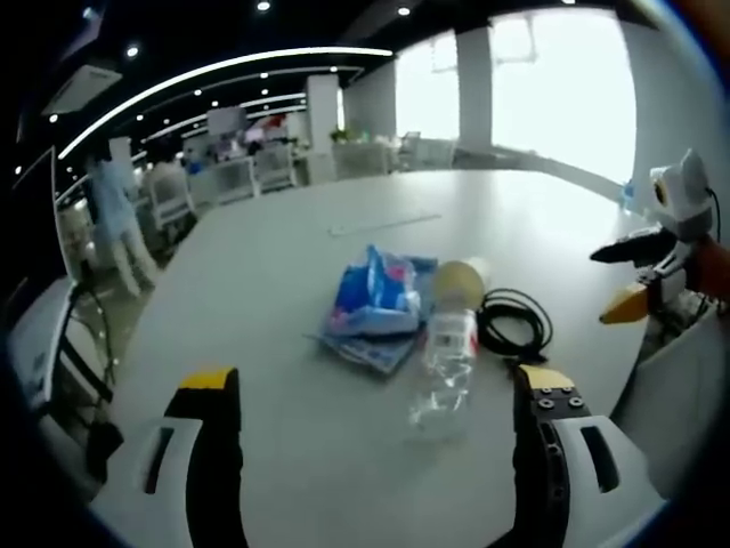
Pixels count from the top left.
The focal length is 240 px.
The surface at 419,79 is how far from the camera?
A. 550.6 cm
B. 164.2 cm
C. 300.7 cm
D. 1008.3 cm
C
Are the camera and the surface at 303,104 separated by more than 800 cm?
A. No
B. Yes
A
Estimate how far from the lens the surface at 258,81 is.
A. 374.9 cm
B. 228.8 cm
A
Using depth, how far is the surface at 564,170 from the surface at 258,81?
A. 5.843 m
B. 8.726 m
A
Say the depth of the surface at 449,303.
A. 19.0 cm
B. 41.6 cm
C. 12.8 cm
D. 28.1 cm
D
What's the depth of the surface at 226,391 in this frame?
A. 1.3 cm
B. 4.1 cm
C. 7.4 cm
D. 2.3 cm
C
